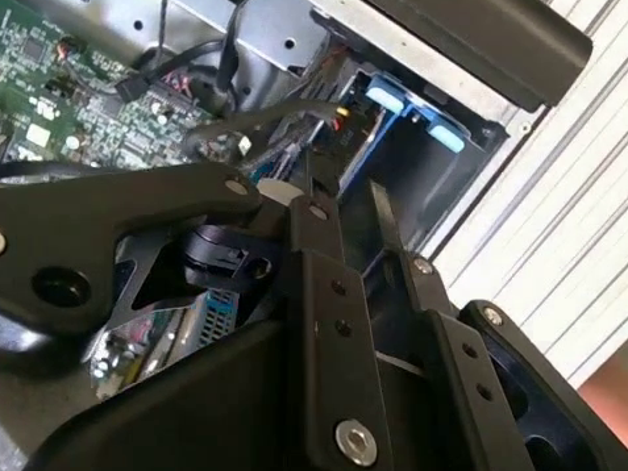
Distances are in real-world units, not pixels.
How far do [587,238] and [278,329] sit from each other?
1.321 ft

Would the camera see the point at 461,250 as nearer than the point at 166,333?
No

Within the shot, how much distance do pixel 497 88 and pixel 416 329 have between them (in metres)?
0.140

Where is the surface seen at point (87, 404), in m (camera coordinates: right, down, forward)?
(-0.029, 0.021, 0.067)

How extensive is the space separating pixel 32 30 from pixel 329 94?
215 mm

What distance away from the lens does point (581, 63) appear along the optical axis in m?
0.200

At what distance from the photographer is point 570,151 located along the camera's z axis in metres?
0.389

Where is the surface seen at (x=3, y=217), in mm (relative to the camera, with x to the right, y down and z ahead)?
(-43, -2, 72)

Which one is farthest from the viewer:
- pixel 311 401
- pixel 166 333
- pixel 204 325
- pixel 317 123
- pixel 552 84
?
pixel 166 333

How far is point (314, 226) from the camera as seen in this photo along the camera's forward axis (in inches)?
4.40

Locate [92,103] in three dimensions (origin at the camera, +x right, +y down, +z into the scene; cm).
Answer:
(-14.9, -8.9, 34.8)

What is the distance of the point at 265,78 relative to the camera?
356 millimetres

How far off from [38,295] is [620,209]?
44.3cm

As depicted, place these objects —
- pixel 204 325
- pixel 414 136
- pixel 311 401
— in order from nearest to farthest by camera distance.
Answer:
pixel 311 401 → pixel 204 325 → pixel 414 136

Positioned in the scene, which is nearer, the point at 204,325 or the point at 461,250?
the point at 204,325

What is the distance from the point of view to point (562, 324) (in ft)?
1.497

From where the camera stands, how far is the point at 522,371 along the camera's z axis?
0.103 m

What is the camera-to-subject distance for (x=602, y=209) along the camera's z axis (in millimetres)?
408

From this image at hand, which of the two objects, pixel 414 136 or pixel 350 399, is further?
pixel 414 136

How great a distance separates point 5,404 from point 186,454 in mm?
22

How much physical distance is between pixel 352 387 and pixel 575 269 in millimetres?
417

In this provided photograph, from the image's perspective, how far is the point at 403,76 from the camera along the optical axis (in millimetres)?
218

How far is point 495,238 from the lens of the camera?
41.9 centimetres
